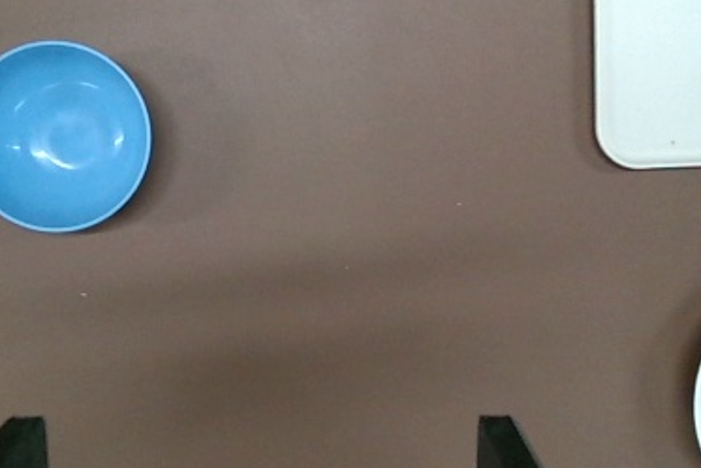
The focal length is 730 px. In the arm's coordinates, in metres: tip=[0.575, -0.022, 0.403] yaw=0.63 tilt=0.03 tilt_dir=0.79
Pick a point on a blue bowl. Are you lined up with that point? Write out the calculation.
Blue bowl: pixel (51, 121)
Going straight down, the gripper lands at: (280, 194)
Offset right in the image ≈ -0.170 m
Offset up in the image ≈ 0.061 m
Image right, in the arm's axes = (cos(yaw), sin(yaw)) = (cos(0.63), sin(0.63)) = (0.808, 0.589)
Image up, in the arm's axes = (-sin(yaw), cos(yaw)) = (-0.589, 0.808)
Move = offset right × image right + offset up × image up = -0.170 × (0.808, 0.589) + 0.061 × (-0.589, 0.808) = (-0.173, -0.051) m
New position = tip + move = (0.575, -0.022) + (-0.173, -0.051) = (0.402, -0.073) m
Distance to move = √((-0.173)² + (-0.051)²) = 0.180 m
Lined up (within 0.02 m)? 0.180 ≥ 0.02, so no
